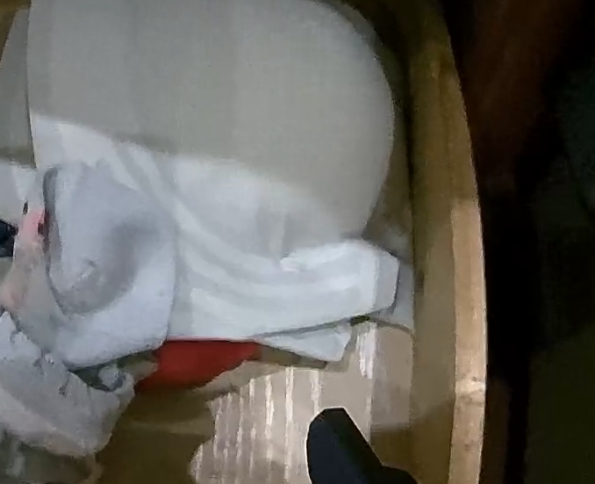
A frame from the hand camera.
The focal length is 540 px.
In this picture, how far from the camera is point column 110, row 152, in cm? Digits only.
15.0
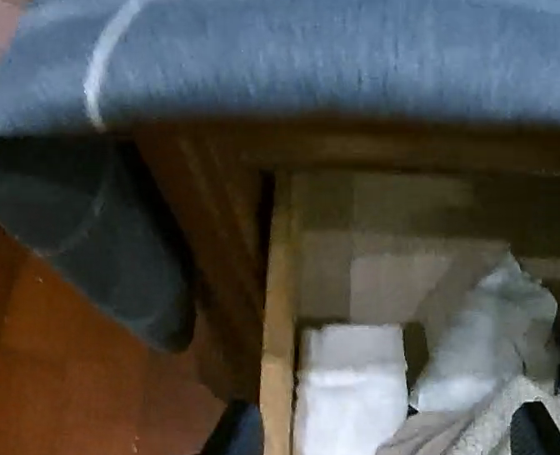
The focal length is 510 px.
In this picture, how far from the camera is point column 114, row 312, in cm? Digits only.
26.9
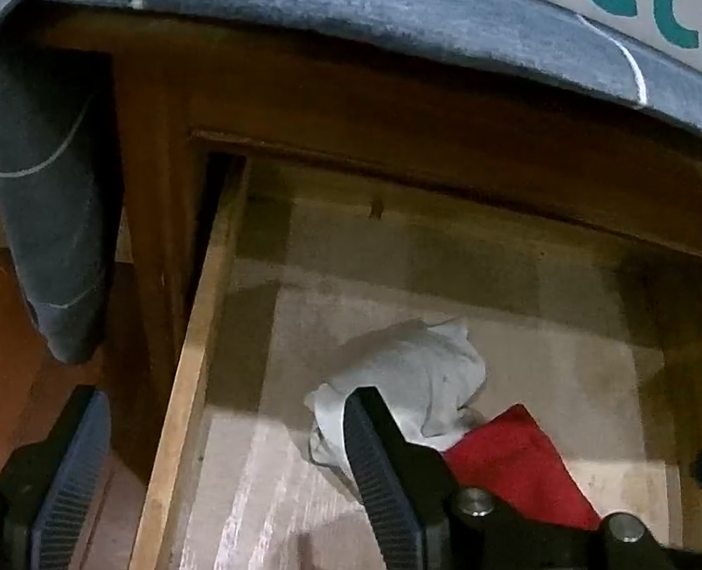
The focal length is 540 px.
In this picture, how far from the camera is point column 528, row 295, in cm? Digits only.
38.0
